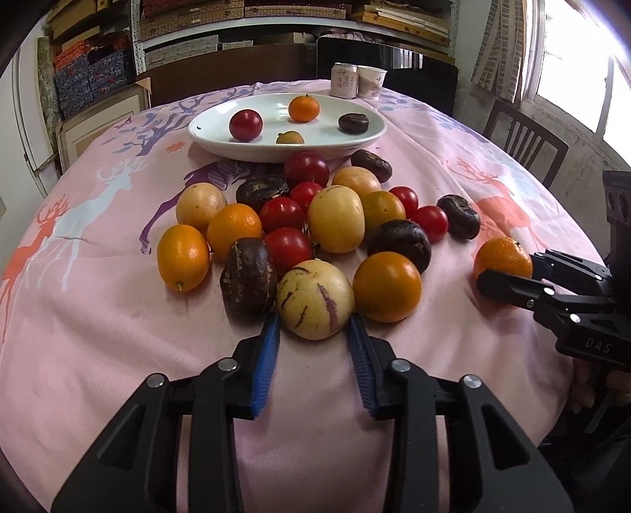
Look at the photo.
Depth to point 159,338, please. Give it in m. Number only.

0.114

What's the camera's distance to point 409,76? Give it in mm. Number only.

1037

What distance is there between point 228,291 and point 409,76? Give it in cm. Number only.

155.1

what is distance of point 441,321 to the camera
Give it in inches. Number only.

5.0

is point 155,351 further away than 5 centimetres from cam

yes

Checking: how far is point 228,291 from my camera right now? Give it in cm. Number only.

11.6

